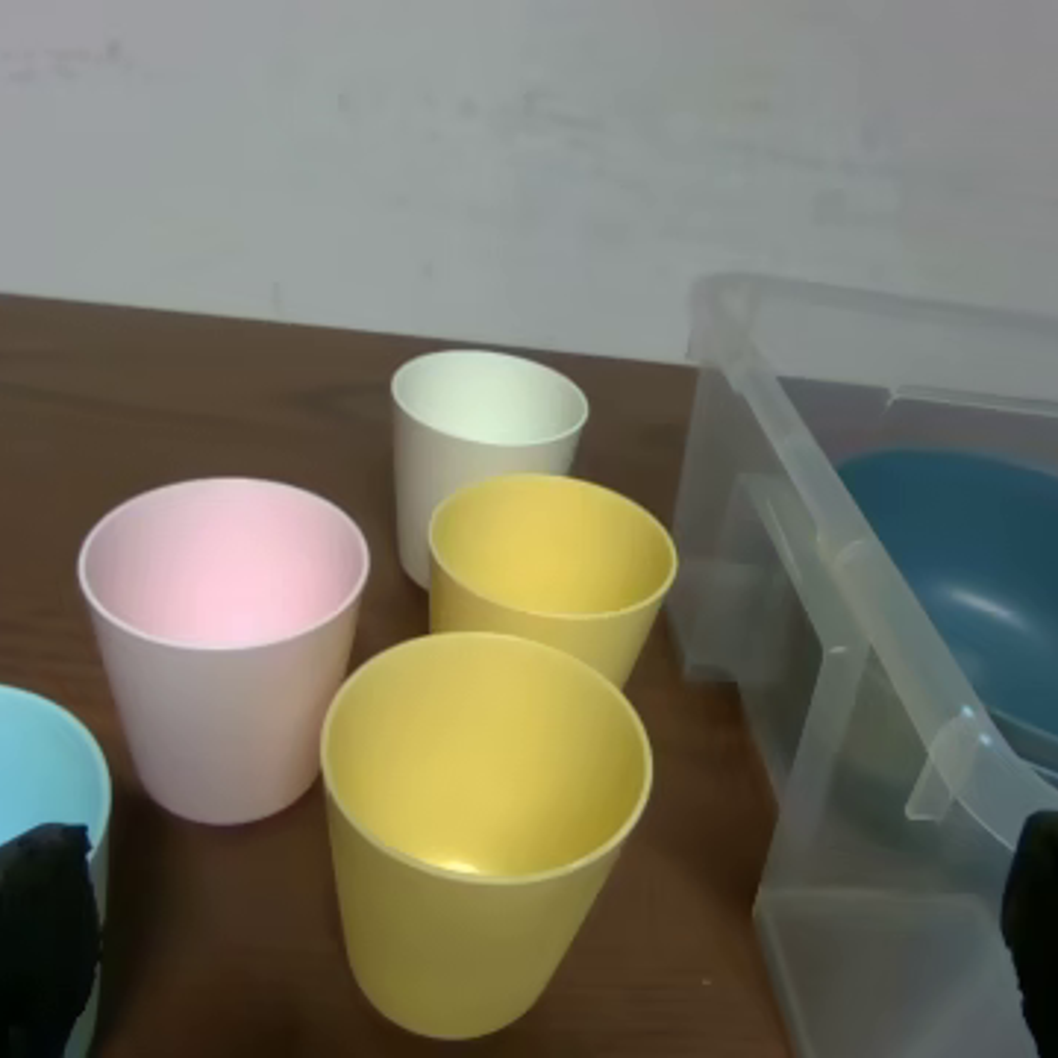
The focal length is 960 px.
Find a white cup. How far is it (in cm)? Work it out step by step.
Position in the image: (489, 409)
Endpoints: (395, 470), (568, 463)
Span in the image = sqrt((568 - 395)^2 + (470 - 463)^2) = 173 px
Real span ≈ 6.6 cm
Depth = focal length * real span / span in the image = 960 * 6.6 / 173 = 36.6 cm
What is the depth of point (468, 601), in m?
0.266
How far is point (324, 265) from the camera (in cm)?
56.9
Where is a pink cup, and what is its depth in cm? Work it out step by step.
Position in the image: (221, 571)
Endpoints: (224, 480), (224, 821)
Span in the image = 821 - 480 = 341 px
Real span ≈ 10.0 cm
Depth = focal length * real span / span in the image = 960 * 10.0 / 341 = 28.2 cm
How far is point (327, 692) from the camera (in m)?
0.265
